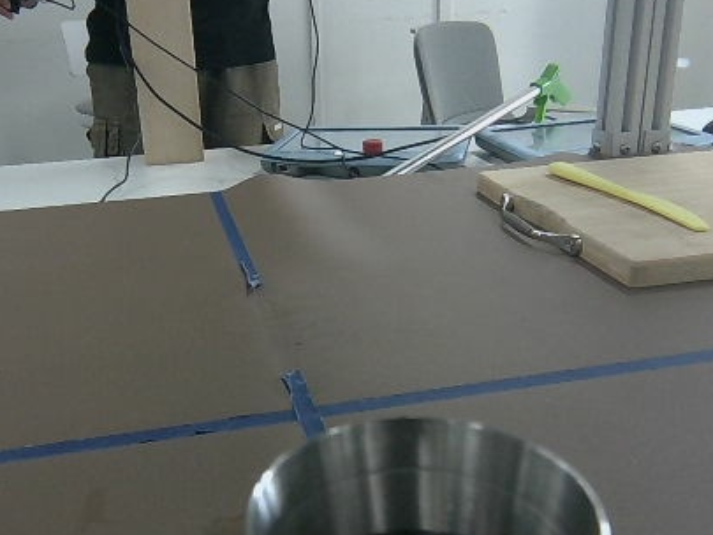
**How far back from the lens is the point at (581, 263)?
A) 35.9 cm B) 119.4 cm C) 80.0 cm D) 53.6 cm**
D

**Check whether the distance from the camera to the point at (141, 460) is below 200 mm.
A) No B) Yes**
A

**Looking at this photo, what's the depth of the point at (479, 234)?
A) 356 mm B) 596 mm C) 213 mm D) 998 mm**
B

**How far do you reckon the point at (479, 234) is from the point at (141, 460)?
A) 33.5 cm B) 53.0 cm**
A

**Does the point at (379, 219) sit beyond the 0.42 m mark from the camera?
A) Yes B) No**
A

